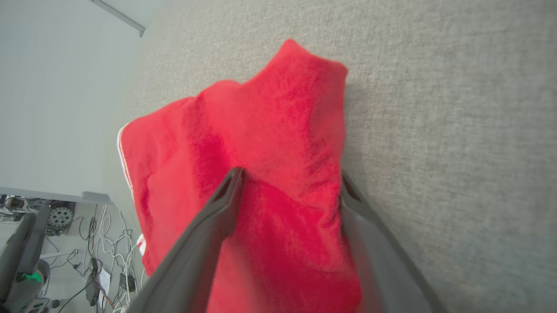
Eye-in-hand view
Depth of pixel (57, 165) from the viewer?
95.5 centimeters
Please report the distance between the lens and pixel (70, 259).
148.0 centimeters
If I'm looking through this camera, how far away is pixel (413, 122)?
8.5 centimeters
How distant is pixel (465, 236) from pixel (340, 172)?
4.7 centimeters
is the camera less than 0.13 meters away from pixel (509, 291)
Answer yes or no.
yes
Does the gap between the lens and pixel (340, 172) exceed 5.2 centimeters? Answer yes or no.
yes
